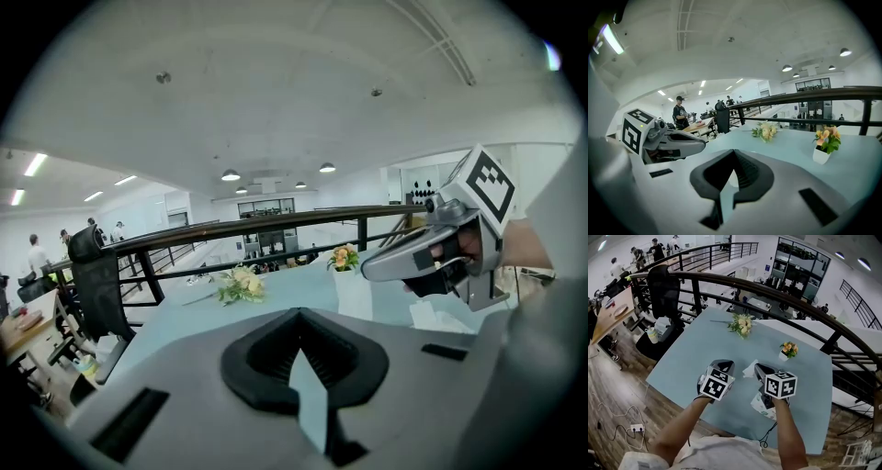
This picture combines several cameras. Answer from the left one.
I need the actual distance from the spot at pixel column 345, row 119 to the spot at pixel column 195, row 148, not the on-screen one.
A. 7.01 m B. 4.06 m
B
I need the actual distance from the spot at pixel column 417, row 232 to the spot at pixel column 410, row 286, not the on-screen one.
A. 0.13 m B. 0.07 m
B
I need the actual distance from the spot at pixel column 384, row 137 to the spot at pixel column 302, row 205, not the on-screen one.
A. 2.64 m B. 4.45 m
B
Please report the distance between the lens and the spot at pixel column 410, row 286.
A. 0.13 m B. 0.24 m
A
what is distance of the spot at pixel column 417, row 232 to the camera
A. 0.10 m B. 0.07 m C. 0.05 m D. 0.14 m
D
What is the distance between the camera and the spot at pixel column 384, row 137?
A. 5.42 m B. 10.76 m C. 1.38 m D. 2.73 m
D
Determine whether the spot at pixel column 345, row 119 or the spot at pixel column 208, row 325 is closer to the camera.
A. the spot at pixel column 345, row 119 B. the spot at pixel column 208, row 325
B
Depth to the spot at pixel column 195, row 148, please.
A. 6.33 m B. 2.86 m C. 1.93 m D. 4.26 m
B
